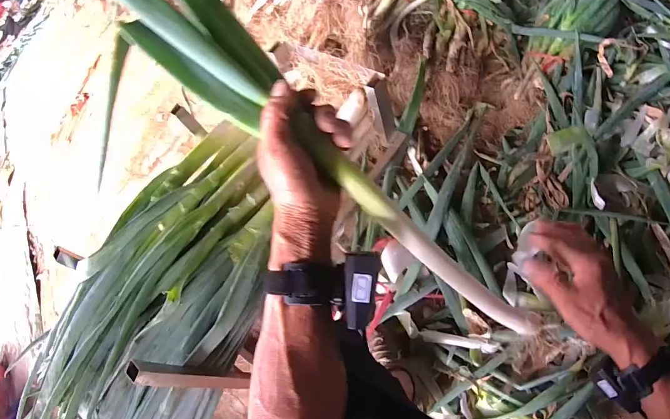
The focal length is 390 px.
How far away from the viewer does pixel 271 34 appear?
4.314 ft

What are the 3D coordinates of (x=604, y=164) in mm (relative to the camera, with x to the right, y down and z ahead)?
(618, -116, 730)

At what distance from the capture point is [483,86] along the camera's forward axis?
979 mm

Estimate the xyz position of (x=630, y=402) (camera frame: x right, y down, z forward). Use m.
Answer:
(0.271, 0.184, 0.248)

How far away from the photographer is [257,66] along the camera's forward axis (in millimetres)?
336

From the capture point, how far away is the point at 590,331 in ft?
0.91

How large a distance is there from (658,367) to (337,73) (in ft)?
2.33

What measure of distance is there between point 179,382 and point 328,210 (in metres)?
0.44

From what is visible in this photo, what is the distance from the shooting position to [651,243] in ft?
2.06

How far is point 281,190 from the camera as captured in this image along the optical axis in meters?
0.33

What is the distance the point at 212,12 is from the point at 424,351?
2.359 ft

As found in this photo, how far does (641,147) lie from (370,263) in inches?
29.81

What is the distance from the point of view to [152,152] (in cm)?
135.5

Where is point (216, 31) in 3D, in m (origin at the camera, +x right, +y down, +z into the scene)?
(-0.119, -0.166, 0.324)

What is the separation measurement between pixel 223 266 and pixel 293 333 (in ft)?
1.07

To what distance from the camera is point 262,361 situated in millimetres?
316

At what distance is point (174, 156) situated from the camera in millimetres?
1315
